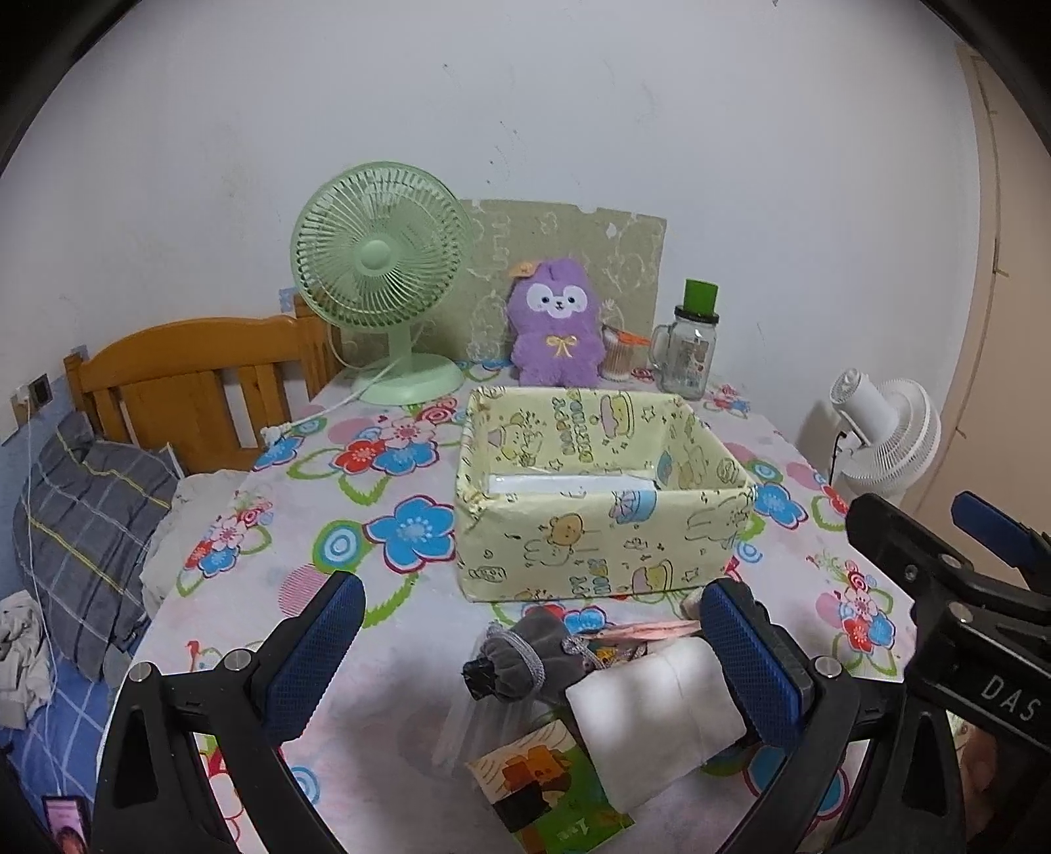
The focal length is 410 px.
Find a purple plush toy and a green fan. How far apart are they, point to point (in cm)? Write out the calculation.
Purple plush toy: pixel (552, 307), depth ≈ 56.4 cm
Green fan: pixel (381, 241), depth ≈ 37.9 cm
Offset across the image ≈ 19.9 cm
Depth offset = 56.4 - 37.9 = 18.5 cm
Straight-line distance = √(offset across the image² + depth offset²) = √(19.9² + 18.5²) = 27.2 cm
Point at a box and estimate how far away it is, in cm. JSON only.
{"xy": [575, 544], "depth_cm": 23.8}
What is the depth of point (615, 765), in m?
0.143
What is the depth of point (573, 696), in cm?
17.1
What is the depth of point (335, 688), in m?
0.203
